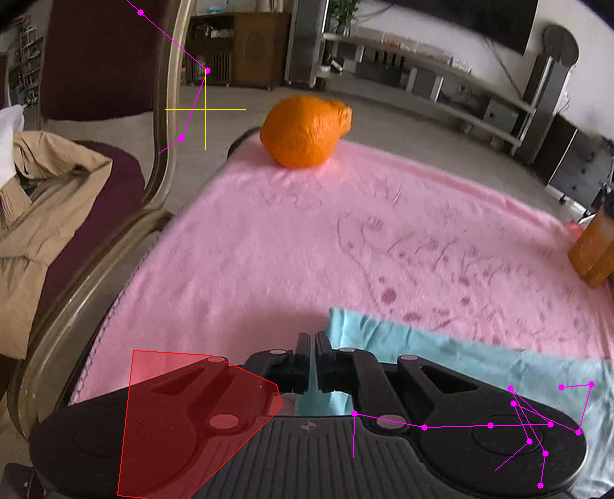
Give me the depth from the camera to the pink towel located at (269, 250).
25.4 cm
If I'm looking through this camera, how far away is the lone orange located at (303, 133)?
29.2 cm
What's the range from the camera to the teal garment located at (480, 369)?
19.2 cm
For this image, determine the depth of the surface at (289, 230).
27.3 cm
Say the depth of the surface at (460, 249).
29.3 cm
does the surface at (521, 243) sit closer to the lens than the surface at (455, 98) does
Yes
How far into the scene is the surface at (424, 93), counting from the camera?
161.9 cm
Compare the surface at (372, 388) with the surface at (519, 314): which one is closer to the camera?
The surface at (372, 388)
